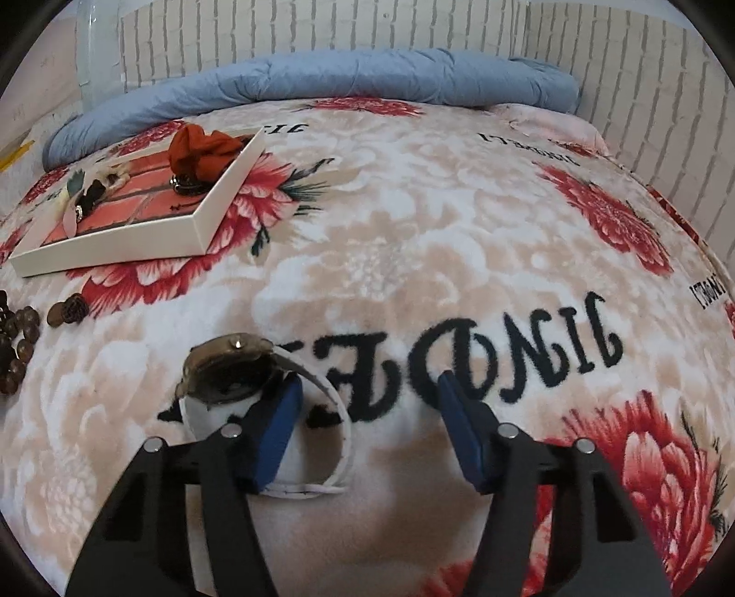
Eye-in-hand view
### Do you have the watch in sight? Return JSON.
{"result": true}

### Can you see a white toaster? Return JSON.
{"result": false}

